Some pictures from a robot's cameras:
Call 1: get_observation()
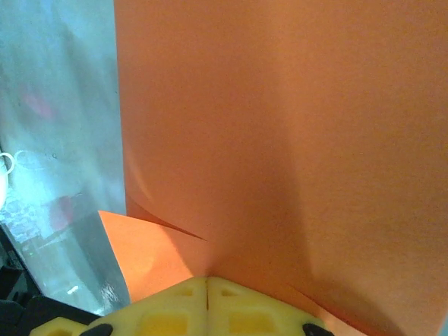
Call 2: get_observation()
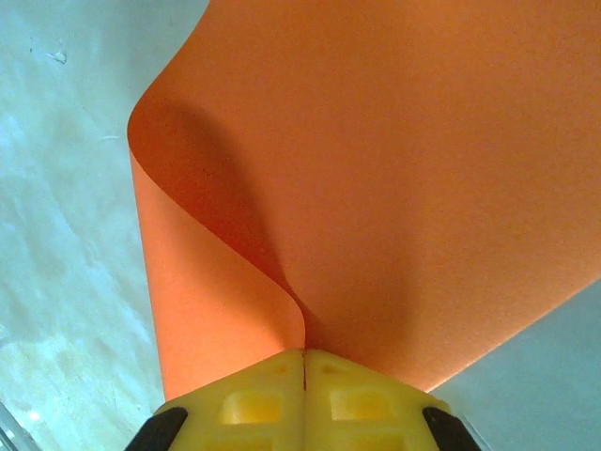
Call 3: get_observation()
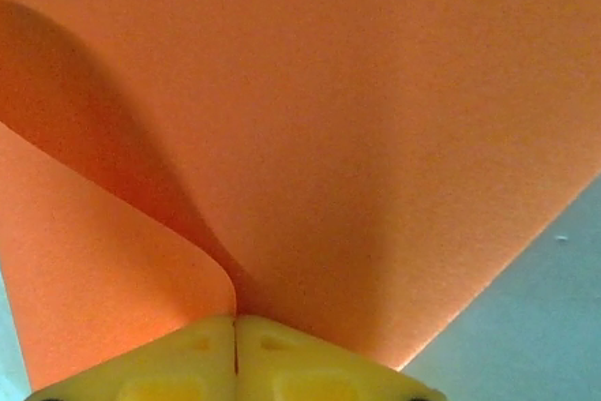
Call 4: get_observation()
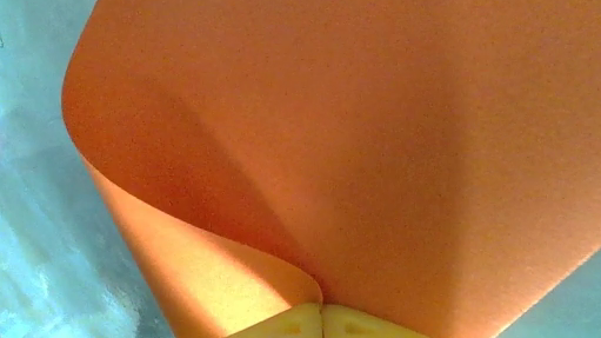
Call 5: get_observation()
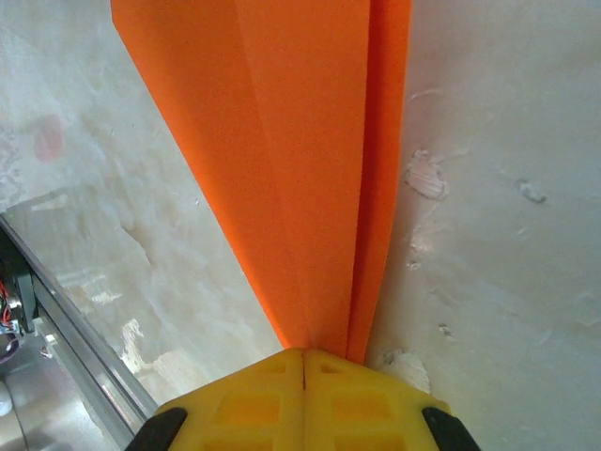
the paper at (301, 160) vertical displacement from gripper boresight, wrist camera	Up: 0.052 m
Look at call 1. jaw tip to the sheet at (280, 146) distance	0.054 m
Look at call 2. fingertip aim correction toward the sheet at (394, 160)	Right: 0.018 m and up: 0.052 m
